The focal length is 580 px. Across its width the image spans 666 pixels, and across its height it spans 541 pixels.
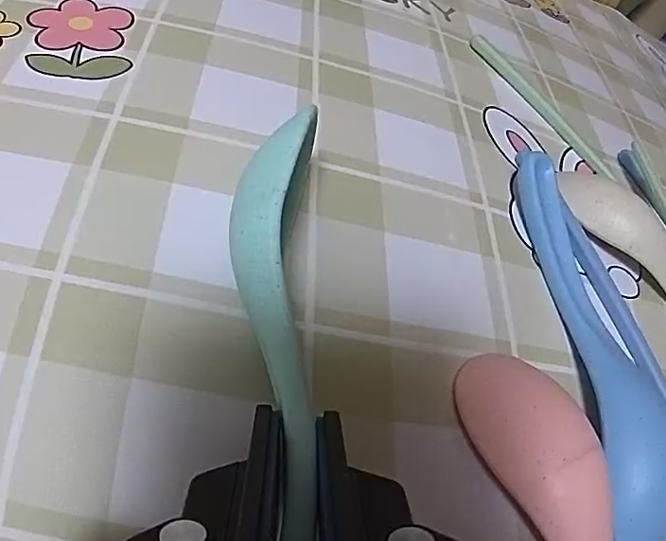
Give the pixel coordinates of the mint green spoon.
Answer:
(274,236)

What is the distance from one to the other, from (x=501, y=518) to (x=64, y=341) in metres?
0.118

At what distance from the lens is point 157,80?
186 mm

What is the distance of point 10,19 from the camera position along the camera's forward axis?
18.1cm

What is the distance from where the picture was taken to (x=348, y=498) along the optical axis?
0.088 meters

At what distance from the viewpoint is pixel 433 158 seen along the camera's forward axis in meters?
0.211

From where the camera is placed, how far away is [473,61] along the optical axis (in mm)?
274

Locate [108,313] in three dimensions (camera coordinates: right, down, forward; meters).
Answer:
(-0.054, 0.010, 0.132)

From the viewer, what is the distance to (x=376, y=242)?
0.177 meters

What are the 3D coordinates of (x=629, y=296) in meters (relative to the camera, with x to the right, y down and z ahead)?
(0.118, 0.010, 0.210)

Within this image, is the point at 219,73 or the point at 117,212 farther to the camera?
the point at 219,73

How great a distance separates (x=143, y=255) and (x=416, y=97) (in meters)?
0.139

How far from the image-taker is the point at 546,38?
0.335m

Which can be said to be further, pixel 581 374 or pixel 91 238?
pixel 581 374

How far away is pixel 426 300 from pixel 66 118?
123mm

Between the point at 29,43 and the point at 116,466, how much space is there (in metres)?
0.153

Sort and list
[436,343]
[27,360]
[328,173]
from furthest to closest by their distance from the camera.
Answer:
[328,173] > [436,343] > [27,360]

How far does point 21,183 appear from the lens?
5.66 inches
